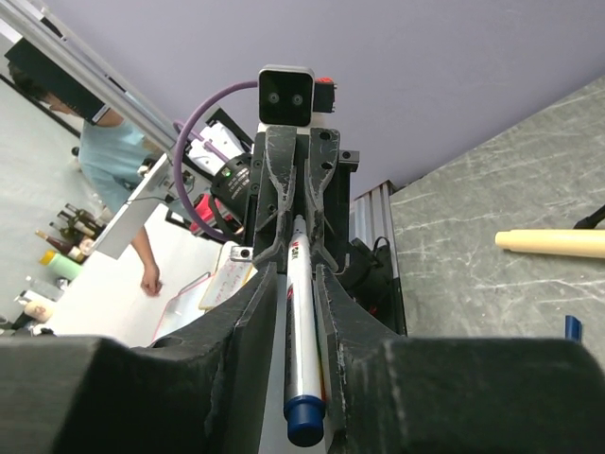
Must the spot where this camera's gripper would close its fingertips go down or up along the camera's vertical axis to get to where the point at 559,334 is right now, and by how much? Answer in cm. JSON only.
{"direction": "down", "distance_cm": 11.0}

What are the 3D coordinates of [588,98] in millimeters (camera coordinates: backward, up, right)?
(-614, 211, 466)

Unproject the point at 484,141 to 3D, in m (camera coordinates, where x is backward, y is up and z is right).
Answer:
(-0.759, 0.172, 0.360)

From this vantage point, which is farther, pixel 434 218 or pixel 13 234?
pixel 13 234

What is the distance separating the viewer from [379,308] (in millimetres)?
640

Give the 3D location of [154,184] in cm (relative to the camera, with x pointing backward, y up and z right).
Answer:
(-92.6, 10.0, -38.8)

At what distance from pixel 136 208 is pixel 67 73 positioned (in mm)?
324

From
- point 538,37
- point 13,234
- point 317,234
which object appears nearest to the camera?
point 317,234

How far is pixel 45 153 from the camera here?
286.6 cm

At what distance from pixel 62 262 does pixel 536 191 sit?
2.598 metres

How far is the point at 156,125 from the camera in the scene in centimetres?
79.6

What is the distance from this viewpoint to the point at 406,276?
64.7 cm

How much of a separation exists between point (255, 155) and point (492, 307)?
0.408 m

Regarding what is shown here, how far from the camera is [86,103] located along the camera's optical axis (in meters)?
0.811

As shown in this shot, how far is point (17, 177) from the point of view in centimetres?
263.6

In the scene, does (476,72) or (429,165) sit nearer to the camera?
(476,72)

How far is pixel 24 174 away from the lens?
2.676 m

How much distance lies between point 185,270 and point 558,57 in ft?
4.887

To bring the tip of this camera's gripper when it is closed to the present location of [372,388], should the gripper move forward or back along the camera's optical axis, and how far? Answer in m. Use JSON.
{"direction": "back", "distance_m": 0.102}

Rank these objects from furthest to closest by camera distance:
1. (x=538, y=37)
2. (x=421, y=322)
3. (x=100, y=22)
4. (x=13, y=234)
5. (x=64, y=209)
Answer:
(x=64, y=209) > (x=13, y=234) > (x=100, y=22) > (x=538, y=37) > (x=421, y=322)

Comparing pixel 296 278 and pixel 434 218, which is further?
pixel 434 218

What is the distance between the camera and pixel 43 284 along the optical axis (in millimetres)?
2196

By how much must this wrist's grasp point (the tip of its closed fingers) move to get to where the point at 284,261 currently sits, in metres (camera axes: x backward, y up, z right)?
(-0.048, -0.001, -0.008)

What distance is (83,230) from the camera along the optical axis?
2696 millimetres

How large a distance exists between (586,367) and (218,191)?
0.333 meters

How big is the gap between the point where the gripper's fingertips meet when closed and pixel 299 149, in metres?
0.125

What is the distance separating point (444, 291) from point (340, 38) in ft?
1.540
